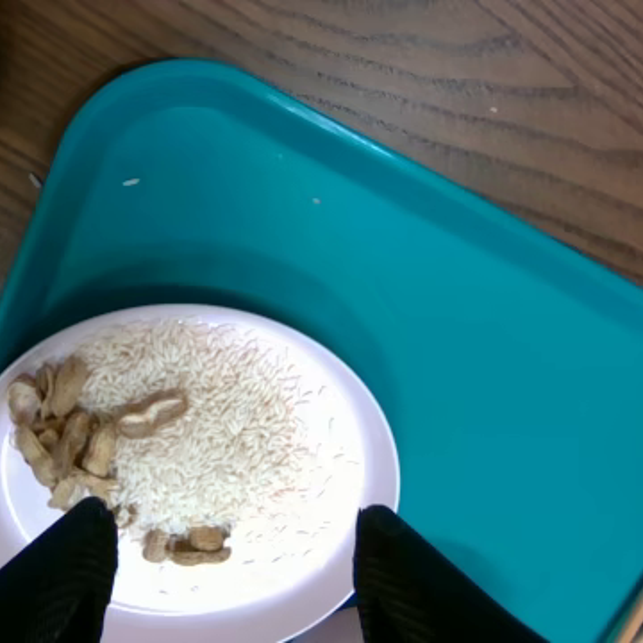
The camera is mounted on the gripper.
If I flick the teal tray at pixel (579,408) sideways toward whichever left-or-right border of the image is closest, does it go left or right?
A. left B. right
B
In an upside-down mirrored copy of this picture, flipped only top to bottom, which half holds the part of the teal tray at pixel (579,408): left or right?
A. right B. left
A
